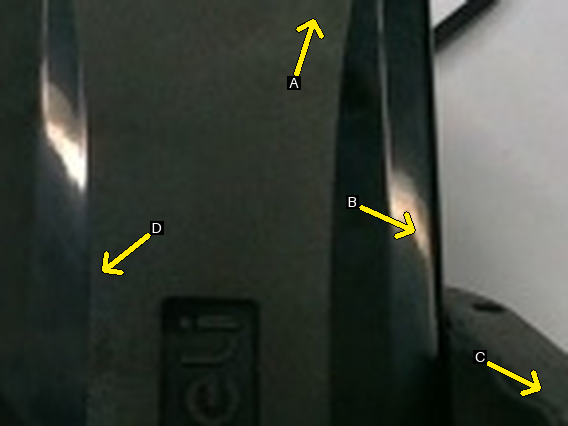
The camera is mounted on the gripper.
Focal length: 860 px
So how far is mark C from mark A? 38 mm
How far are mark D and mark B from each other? 29 mm
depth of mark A 85 mm
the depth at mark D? 76 mm
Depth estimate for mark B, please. 83 mm
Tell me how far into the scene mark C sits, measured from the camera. 74 mm
